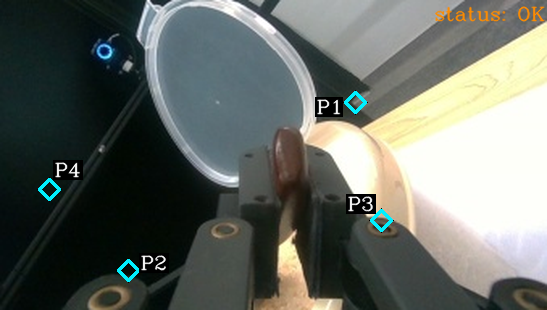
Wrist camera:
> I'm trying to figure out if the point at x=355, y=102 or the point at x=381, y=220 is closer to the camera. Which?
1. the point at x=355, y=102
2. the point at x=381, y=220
2
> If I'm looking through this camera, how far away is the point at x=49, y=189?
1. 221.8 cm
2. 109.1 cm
2
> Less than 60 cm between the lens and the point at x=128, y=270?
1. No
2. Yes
1
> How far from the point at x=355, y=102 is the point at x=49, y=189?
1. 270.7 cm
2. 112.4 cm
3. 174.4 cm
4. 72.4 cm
3
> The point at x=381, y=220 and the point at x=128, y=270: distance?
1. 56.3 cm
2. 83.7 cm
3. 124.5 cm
3
